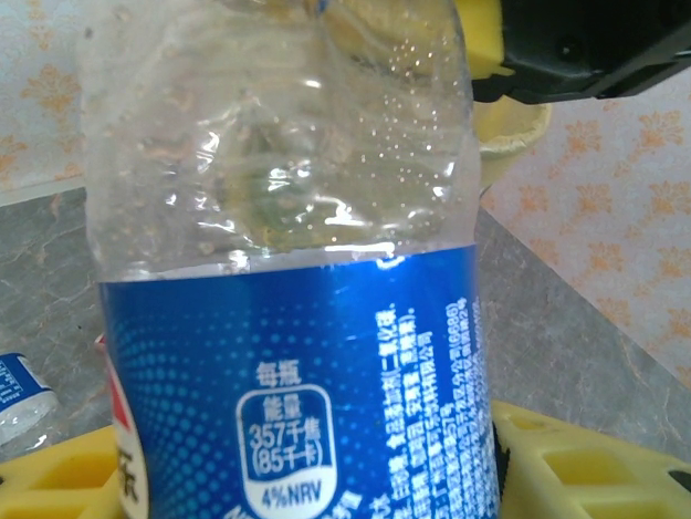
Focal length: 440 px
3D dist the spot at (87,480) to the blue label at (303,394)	0.046 metres
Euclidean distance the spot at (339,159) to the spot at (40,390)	0.361 metres
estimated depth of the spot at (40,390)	0.319 metres
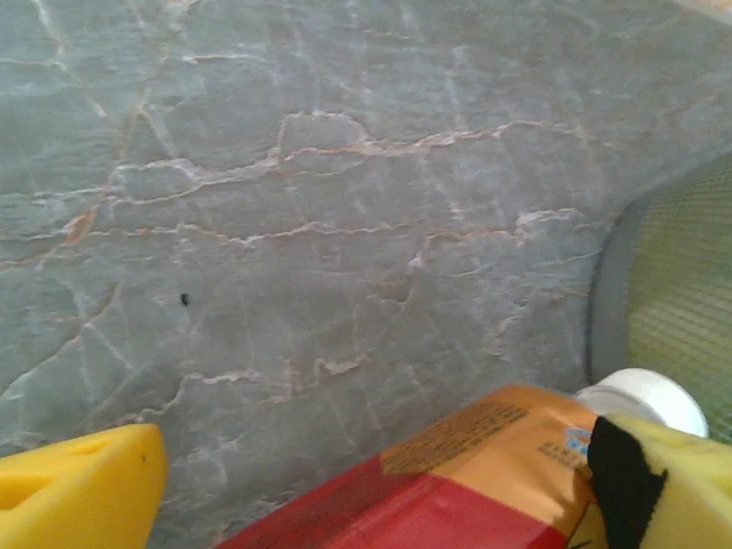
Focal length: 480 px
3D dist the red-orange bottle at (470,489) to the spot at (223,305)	0.077 metres
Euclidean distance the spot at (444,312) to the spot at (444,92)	0.086 metres
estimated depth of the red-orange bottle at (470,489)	0.082 metres
